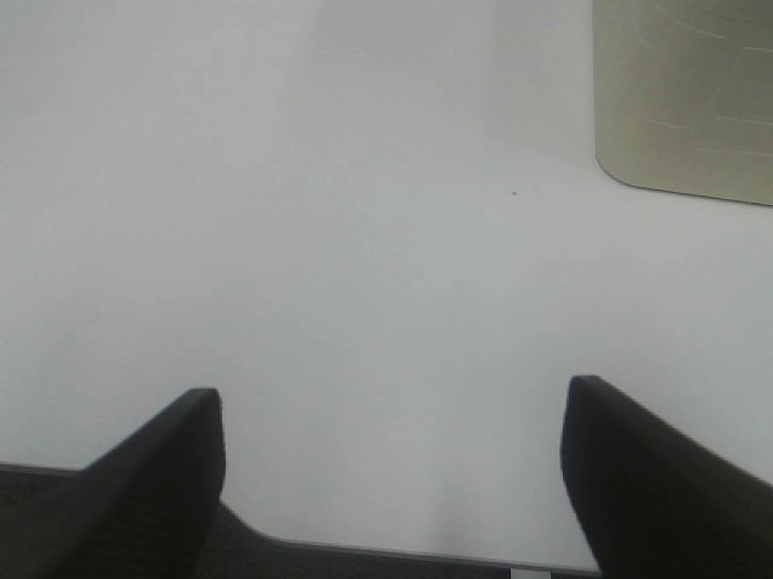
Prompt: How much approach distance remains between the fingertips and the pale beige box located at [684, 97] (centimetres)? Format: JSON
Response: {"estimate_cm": 28}

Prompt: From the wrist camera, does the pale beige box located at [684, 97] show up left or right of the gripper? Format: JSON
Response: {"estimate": "right"}

